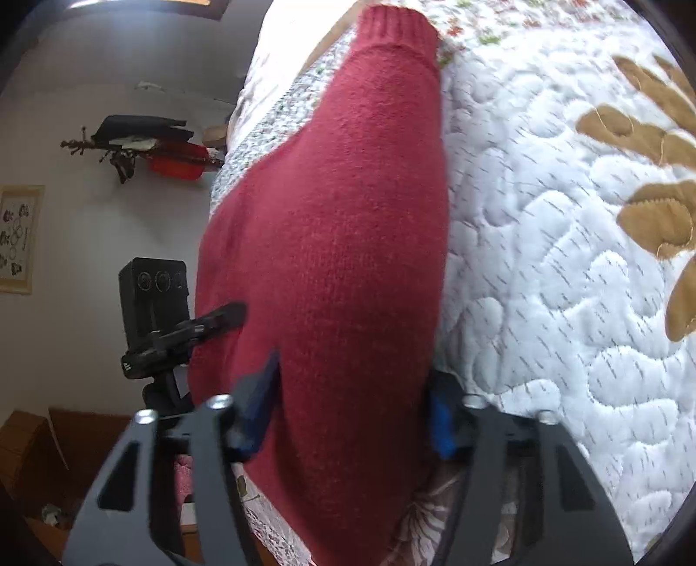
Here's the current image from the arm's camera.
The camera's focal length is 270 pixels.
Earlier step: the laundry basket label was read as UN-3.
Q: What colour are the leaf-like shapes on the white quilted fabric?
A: Tan-brown
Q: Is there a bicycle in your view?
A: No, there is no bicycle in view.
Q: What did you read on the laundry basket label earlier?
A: The laundry basket label read UN-3.
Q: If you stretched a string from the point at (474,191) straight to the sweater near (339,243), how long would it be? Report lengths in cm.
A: ~6.5cm
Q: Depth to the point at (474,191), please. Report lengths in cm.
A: ~10.1cm
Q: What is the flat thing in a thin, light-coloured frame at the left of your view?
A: A framed picture on the wall
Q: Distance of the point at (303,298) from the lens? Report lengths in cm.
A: ~8.8cm
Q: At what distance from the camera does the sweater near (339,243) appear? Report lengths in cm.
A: ~8.4cm
